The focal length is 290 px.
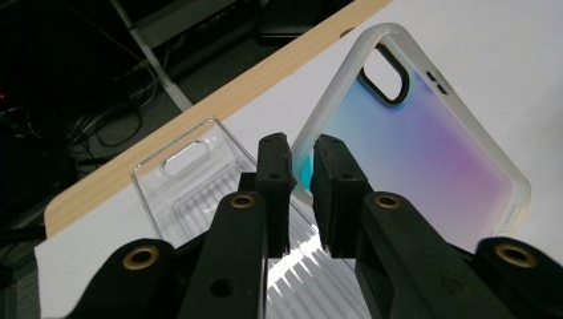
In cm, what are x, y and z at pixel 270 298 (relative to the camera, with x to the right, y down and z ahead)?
(-0.9, 11.8, 24.4)

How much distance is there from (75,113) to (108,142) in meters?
0.365

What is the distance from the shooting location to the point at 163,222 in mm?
318

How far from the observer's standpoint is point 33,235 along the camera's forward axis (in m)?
1.073

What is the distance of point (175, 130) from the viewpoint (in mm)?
439

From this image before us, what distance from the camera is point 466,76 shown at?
0.346m

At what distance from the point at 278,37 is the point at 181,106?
72.0 centimetres

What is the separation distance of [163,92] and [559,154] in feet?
5.557

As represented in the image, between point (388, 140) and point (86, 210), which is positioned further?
point (86, 210)

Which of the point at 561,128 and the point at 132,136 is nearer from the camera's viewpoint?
the point at 561,128

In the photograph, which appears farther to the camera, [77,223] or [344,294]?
[77,223]

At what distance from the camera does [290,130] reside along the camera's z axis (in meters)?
0.359

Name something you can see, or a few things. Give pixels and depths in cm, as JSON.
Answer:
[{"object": "case", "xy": [424, 145], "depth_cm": 12.1}]

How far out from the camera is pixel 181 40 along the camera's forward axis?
1976 mm

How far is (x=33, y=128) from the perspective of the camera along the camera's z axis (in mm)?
1450

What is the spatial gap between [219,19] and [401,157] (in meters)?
2.224

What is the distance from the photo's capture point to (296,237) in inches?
10.75

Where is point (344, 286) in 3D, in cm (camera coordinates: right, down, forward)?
(5.2, 10.5, 23.7)
